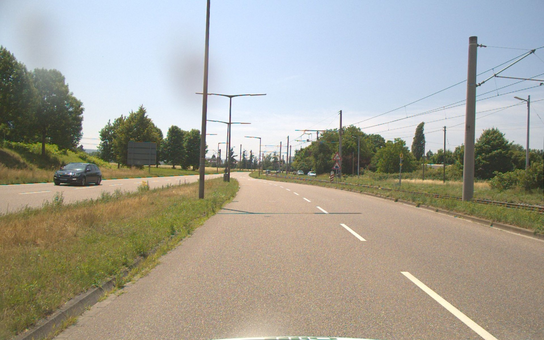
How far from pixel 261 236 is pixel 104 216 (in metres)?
3.83

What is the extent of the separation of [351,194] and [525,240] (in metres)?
17.4

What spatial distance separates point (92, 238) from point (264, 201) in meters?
13.9

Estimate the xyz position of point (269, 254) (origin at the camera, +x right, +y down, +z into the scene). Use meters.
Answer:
(-0.12, 1.46, 8.06)

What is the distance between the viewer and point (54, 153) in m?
61.8

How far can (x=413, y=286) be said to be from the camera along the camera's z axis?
19.7 ft

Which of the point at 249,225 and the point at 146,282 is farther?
the point at 249,225

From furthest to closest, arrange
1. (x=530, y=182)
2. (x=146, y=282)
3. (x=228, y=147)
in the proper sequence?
1. (x=228, y=147)
2. (x=530, y=182)
3. (x=146, y=282)

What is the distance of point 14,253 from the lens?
6474 mm

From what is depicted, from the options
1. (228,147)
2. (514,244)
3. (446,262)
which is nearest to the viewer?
(446,262)

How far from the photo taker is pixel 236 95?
4744 centimetres

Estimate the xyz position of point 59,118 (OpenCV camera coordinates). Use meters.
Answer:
(-24.71, -5.34, 52.13)

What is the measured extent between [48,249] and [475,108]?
18400mm

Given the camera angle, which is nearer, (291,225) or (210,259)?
(210,259)

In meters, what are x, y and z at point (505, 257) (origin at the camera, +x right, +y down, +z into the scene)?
(3.98, 1.50, 7.95)

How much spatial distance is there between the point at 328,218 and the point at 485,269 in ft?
23.2

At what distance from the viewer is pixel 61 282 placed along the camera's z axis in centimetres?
528

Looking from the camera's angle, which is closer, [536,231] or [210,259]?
[210,259]

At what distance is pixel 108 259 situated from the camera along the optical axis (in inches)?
248

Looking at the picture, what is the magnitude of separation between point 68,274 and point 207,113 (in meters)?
14.5

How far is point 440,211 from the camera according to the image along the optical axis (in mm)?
16236

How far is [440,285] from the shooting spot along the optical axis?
602 centimetres

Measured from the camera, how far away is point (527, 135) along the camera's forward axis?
38.8 metres
